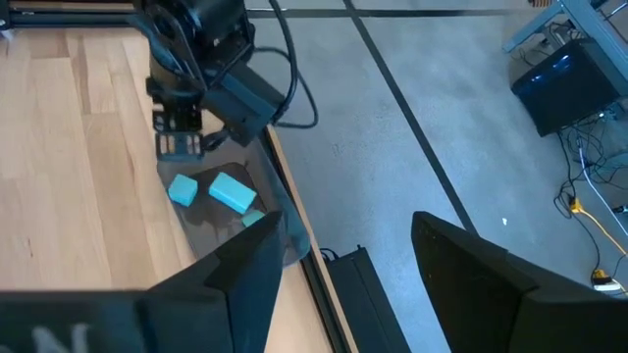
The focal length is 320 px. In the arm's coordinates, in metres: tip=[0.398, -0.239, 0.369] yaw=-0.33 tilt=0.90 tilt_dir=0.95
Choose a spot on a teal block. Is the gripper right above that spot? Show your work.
Teal block: pixel (228, 190)
Spot straight below the gripper: (226, 315)
Gap right in the picture ≈ -0.022 m
Gap up in the picture ≈ 0.166 m
Picture right, in the arm's axes = (cos(yaw), sin(yaw)) = (cos(-0.33), sin(-0.33)) = (0.946, -0.324)
Picture up, in the arm's axes = (-sin(yaw), cos(yaw)) = (0.324, 0.946)
Move = gap right × picture right + gap up × picture up = -0.022 × (0.946, -0.324) + 0.166 × (0.324, 0.946) = (0.033, 0.164) m
Target = tip + move = (0.398, -0.239) + (0.033, 0.164) = (0.431, -0.075) m
Distance to move = √(0.033² + 0.164²) = 0.167 m
Lined up (within 0.02 m)? 0.167 ≥ 0.02, so no
